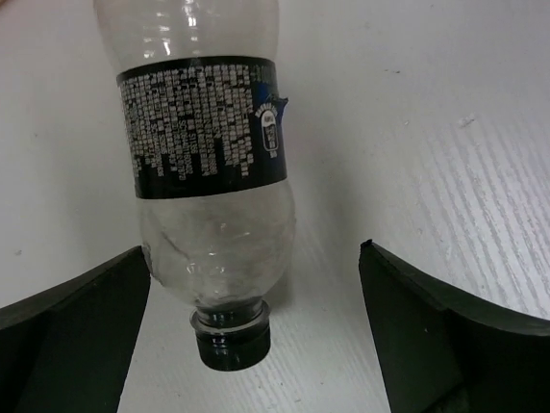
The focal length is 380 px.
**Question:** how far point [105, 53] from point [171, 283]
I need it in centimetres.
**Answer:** approx. 12.2 centimetres

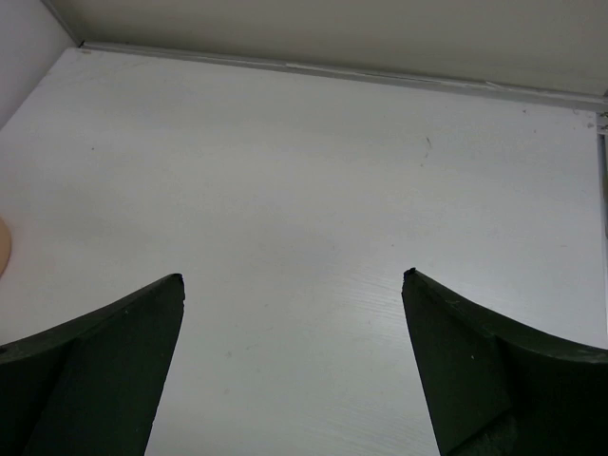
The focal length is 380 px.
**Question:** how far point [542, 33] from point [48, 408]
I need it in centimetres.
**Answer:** approx. 76.3 centimetres

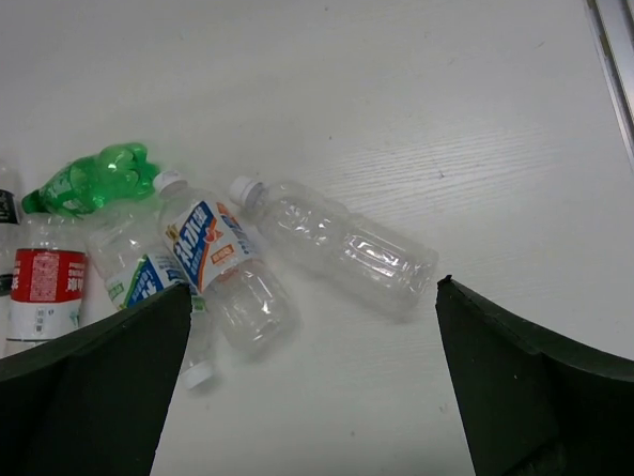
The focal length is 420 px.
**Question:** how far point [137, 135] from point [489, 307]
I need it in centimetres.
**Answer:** approx. 47.3 centimetres

